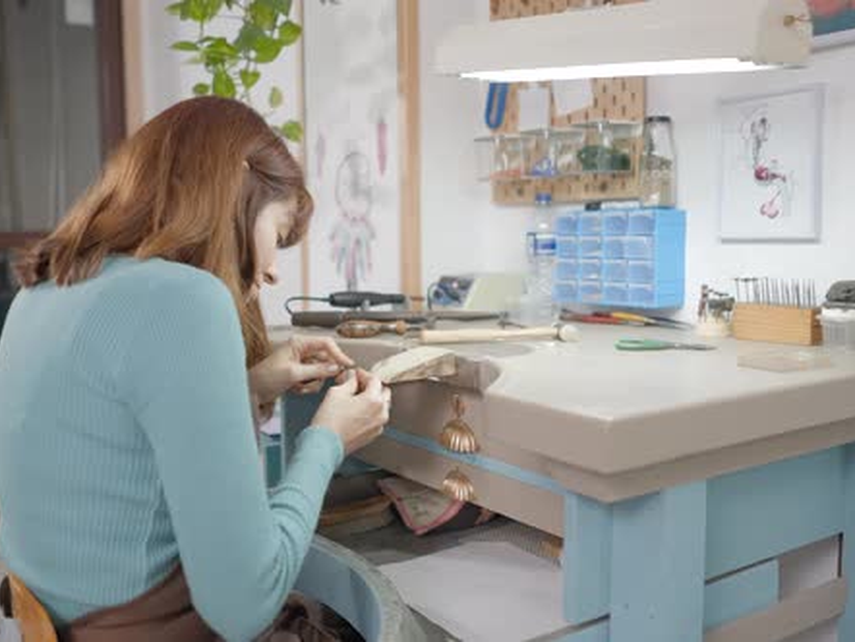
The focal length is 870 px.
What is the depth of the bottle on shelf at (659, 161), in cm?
187.6
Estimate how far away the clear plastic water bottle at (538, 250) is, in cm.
216.0
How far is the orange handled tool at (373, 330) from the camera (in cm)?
148.2
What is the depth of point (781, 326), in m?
1.45
